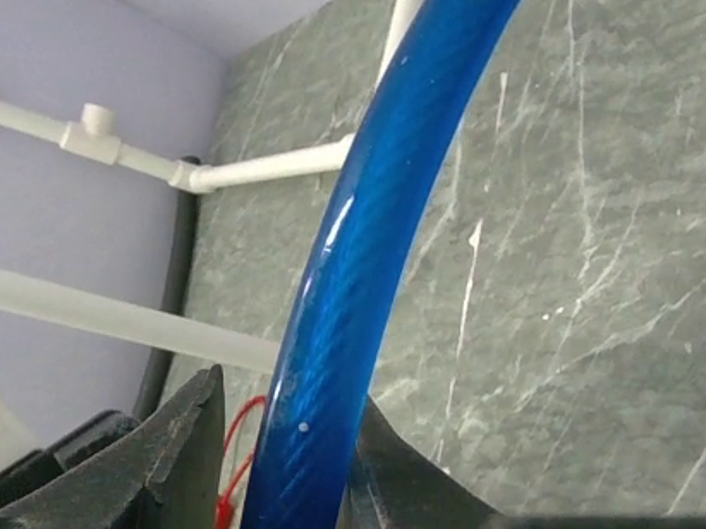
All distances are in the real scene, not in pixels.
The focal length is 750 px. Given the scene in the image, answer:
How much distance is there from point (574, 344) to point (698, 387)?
0.259 feet

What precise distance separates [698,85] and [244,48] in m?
0.655

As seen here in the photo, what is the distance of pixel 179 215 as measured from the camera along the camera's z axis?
0.934 m

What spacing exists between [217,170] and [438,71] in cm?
78.9

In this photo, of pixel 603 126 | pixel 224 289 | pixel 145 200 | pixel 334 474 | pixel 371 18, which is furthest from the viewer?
pixel 145 200

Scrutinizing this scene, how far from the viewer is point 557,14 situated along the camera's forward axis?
53.6cm

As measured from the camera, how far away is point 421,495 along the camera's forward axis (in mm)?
83

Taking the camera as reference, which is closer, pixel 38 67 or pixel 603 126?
pixel 603 126

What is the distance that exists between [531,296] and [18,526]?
0.439m

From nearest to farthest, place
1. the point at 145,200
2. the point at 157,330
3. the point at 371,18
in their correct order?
1. the point at 157,330
2. the point at 371,18
3. the point at 145,200

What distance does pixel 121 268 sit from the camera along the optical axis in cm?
90.6

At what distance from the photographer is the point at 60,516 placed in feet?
0.237

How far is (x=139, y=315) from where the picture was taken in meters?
0.505

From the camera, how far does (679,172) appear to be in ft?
1.395

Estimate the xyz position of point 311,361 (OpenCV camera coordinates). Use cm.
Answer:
(-0.6, 1.3, 9.6)

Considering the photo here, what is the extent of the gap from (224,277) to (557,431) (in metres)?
0.485

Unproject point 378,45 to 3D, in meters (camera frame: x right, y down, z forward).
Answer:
(0.023, -0.205, 0.710)

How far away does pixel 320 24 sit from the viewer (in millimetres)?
817

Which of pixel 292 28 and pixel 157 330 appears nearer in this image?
pixel 157 330

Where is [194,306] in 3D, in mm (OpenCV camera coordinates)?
(-189, 50, 877)

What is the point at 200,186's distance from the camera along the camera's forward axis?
0.904 metres

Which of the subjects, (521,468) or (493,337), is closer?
(521,468)

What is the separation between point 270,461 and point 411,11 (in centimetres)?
59.8
